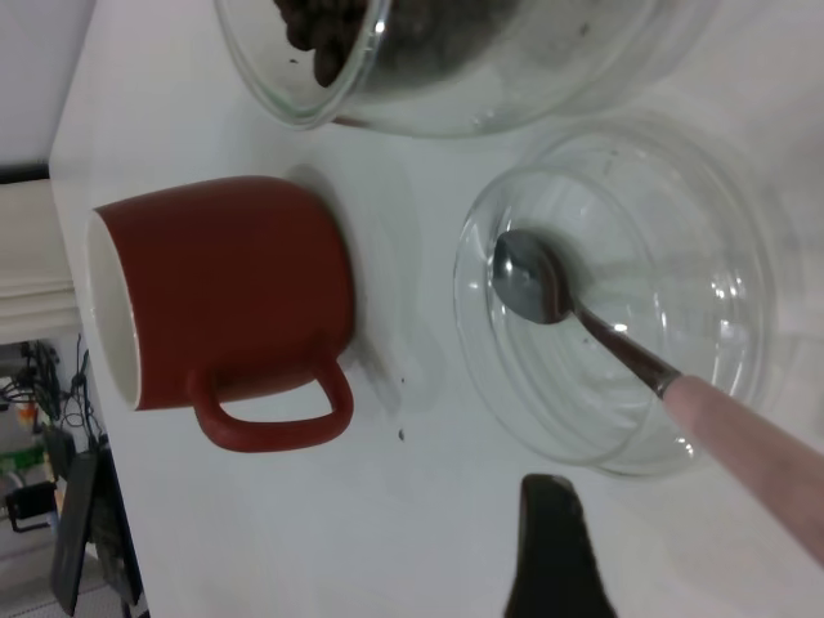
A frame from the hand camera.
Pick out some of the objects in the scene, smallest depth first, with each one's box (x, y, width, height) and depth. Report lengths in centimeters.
spoon with pink handle: [492, 230, 332, 336]; 12.6 cm
clear glass bowl: [215, 0, 503, 136]; 15.5 cm
dark brown bean: [313, 44, 32, 44]; 17.0 cm
dark brown bean: [286, 12, 27, 40]; 18.2 cm
clear glass bowl: [454, 121, 320, 354]; 19.1 cm
red mug: [88, 176, 266, 276]; 28.6 cm

